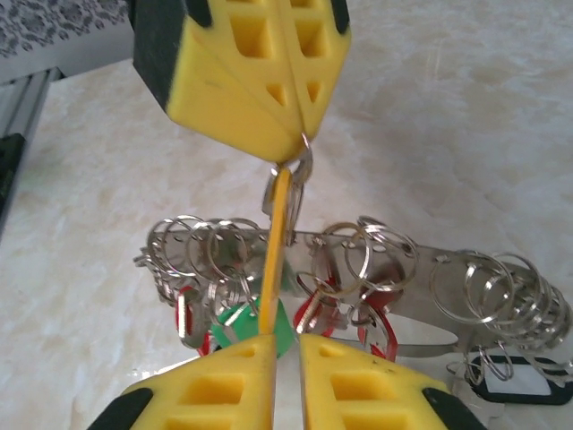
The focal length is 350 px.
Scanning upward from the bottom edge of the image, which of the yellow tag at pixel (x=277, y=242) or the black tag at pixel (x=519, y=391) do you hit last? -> the yellow tag
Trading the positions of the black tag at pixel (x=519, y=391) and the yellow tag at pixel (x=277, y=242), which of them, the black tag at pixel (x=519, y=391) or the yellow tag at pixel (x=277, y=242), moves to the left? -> the black tag
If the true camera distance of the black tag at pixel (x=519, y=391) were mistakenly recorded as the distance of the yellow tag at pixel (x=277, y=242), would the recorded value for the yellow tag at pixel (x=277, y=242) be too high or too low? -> too high
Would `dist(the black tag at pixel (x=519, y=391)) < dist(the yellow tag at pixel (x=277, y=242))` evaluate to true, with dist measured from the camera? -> no
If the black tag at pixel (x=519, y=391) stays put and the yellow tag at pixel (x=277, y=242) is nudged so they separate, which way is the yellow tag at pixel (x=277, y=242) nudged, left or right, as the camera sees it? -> left
